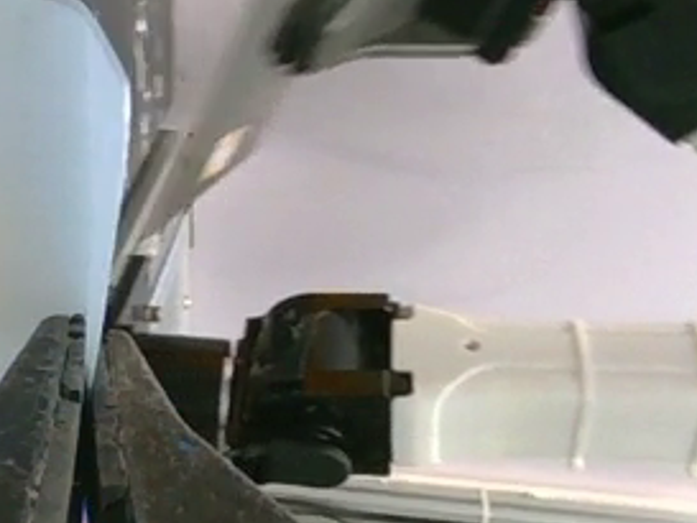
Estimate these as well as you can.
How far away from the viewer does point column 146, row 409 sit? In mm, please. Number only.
108
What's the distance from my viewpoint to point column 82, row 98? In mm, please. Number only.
138
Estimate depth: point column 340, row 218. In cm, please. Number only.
84.1
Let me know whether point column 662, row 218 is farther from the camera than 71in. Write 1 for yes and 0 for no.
0
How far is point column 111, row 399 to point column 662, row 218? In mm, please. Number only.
763
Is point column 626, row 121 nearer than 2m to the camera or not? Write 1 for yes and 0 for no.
1
